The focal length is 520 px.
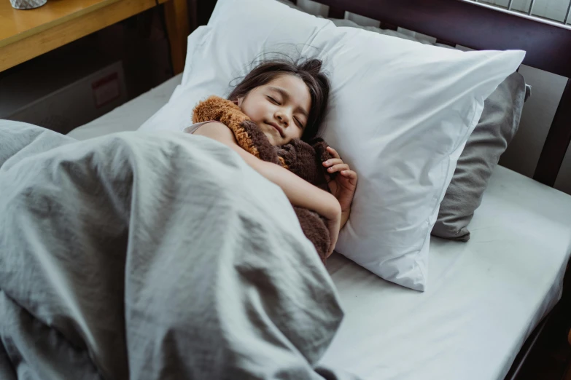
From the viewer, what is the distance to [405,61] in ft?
3.48

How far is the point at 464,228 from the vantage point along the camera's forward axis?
1.16 meters

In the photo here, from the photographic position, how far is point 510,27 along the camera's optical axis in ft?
3.75

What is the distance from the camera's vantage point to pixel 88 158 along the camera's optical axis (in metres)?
0.81

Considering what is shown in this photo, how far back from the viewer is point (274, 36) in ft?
4.10

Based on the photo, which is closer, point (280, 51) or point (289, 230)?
point (289, 230)

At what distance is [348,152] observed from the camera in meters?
1.08

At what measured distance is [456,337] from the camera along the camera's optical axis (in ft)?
3.23

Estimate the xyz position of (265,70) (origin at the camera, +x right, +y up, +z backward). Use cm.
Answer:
(-4, 27, -118)

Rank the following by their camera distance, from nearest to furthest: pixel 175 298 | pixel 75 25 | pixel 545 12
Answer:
1. pixel 175 298
2. pixel 545 12
3. pixel 75 25

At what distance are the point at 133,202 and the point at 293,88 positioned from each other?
1.61 ft

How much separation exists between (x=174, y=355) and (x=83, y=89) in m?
1.40

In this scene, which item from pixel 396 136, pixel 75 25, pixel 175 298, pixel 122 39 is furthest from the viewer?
pixel 122 39

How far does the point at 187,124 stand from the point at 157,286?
66 cm

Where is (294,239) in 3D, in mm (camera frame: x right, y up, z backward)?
(13, -74, -775)

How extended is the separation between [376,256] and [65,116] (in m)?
1.25

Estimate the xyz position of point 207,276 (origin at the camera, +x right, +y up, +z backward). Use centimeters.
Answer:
(-10, -11, -69)

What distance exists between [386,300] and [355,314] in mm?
81

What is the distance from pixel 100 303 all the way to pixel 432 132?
68 centimetres

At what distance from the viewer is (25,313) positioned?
0.75 metres

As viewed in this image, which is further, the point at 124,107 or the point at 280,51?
the point at 124,107

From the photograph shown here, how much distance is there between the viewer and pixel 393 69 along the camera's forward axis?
106 cm

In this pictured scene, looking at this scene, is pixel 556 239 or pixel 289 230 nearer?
pixel 289 230
